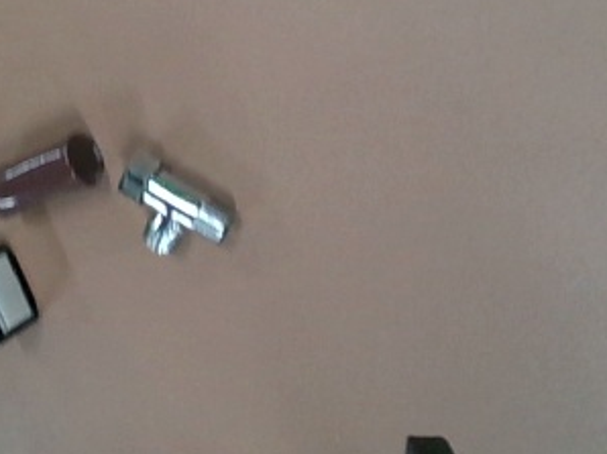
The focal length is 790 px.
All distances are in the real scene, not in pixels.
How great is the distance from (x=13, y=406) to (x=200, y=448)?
0.127 metres

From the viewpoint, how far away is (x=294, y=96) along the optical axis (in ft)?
1.218

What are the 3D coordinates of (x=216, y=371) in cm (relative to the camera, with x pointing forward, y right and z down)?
(43.2, -4.8, 7.8)

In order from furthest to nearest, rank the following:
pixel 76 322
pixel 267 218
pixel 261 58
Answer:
pixel 76 322
pixel 267 218
pixel 261 58

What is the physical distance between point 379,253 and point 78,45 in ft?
0.606

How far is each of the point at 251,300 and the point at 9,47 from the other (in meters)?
0.186

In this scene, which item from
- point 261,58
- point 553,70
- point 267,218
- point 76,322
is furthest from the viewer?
point 76,322

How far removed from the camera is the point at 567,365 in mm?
378

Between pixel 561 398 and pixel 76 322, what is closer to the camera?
pixel 561 398

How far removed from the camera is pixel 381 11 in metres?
0.348

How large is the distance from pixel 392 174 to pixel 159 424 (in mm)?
203

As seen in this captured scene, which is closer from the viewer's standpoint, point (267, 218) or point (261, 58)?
point (261, 58)

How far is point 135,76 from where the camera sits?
15.33 inches

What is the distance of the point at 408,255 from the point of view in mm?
381

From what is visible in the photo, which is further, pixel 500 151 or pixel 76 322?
pixel 76 322

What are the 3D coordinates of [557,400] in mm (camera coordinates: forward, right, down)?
(384, 116, 80)

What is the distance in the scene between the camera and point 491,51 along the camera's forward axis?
34.2cm

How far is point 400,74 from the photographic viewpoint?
35.5 centimetres

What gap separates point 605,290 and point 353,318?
115 millimetres

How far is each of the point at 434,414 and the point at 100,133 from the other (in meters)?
0.221

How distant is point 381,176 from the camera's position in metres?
0.372

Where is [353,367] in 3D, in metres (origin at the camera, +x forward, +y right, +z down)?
(0.408, 0.024, 0.070)

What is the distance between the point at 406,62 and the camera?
1.157 ft
